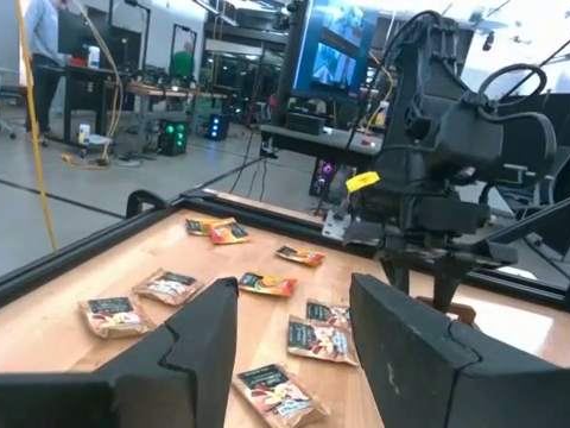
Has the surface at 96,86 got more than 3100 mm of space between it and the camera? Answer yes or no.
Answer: Yes.
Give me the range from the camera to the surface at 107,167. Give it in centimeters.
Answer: 388.7
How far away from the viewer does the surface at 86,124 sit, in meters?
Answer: 4.469
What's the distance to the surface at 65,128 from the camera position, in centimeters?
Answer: 419.8
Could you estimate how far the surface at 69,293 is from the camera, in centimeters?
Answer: 41.0
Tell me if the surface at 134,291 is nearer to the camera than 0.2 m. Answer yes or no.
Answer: No.
